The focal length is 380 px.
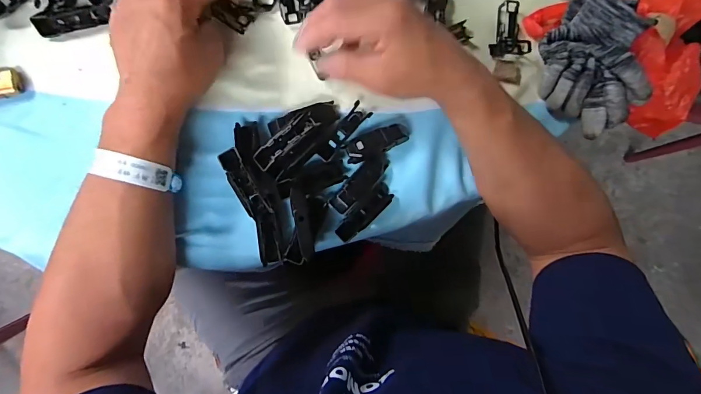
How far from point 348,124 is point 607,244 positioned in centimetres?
26.4

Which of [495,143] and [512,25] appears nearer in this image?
[495,143]

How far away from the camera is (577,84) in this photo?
382 millimetres

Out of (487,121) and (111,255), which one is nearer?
(111,255)

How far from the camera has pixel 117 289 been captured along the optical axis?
0.295m

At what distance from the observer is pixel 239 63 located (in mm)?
365

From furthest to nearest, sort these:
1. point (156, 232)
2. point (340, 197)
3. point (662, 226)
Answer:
1. point (662, 226)
2. point (340, 197)
3. point (156, 232)

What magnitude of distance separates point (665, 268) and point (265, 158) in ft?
5.319

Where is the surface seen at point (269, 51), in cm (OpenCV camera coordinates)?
(-7.8, -14.1, 36.6)

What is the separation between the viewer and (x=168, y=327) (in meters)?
1.145

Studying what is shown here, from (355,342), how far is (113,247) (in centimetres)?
24.2

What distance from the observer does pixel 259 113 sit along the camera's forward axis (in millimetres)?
366

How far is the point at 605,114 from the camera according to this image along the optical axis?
0.383 metres

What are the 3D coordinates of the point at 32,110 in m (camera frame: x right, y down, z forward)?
(-0.287, -0.078, 0.341)

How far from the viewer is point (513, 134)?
1.067 feet

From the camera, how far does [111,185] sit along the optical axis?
29.6cm

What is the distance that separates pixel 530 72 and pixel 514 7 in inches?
2.69

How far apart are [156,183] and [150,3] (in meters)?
0.140

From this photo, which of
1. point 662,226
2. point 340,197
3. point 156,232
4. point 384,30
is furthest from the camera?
point 662,226

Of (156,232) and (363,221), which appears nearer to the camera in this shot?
(156,232)

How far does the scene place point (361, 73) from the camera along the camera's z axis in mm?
312

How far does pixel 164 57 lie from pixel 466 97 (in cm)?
24.4

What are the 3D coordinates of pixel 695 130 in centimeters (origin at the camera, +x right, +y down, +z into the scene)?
(108.5, -21.0, 118.9)
